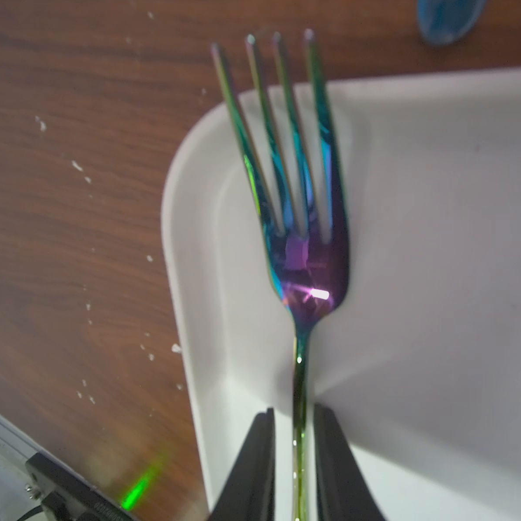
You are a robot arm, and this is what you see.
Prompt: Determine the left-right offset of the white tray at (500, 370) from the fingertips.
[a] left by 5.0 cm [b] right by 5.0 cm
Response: b

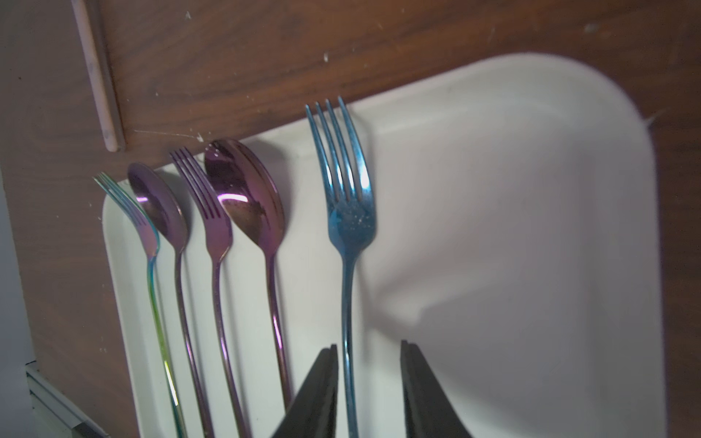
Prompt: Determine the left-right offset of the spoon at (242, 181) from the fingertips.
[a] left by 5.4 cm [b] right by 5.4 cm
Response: a

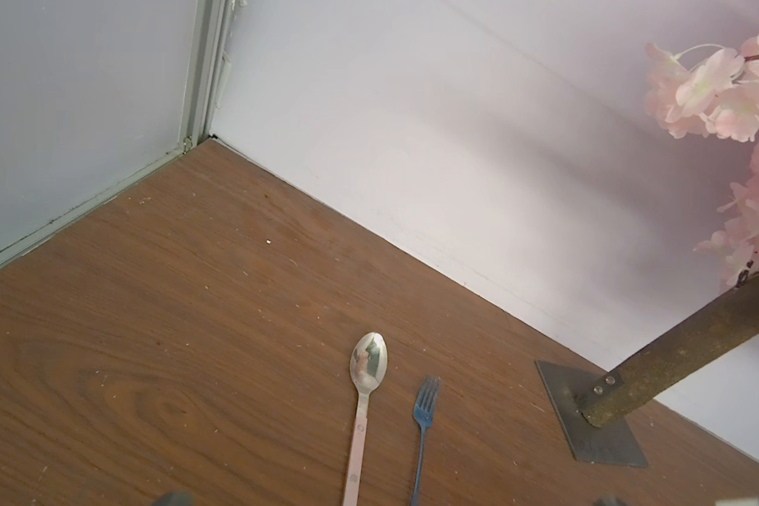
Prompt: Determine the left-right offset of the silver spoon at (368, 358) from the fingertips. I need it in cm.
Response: left by 2.0 cm

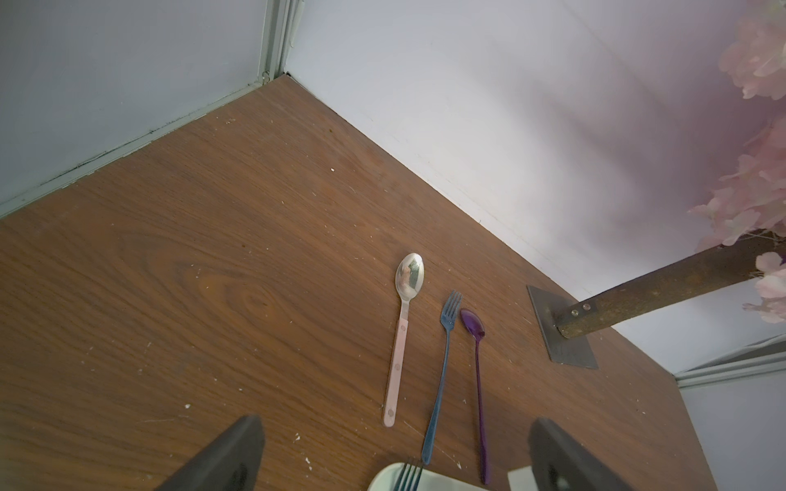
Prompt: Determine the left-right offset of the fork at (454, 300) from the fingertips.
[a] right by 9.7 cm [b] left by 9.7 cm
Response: a

